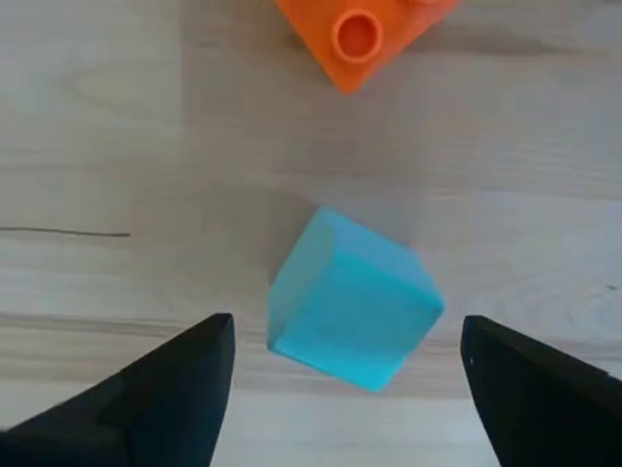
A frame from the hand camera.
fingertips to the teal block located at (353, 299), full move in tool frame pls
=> left: 0.1 centimetres, then up: 1.2 centimetres, then back: 0.8 centimetres
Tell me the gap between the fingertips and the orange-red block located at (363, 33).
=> roughly 6.4 centimetres
